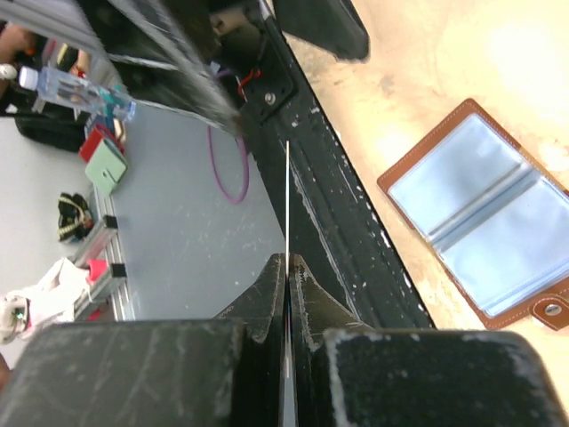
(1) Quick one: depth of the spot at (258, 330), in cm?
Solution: 7.0 cm
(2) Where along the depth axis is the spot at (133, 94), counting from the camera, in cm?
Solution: 17.3 cm
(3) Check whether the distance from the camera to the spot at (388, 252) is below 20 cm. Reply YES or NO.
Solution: NO
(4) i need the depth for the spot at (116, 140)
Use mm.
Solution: 707 mm
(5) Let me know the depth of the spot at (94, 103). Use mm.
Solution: 653 mm
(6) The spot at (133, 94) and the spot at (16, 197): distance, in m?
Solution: 2.658 m
